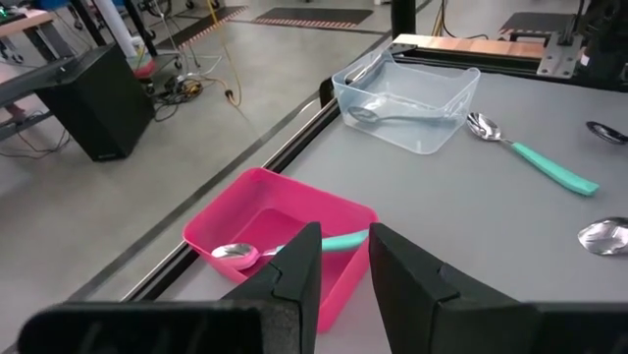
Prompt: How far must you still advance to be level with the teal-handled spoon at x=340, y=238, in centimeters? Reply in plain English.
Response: Only counting the approach direction, the teal-handled spoon at x=340, y=238 is forward of the fingertip plane by 20 cm.

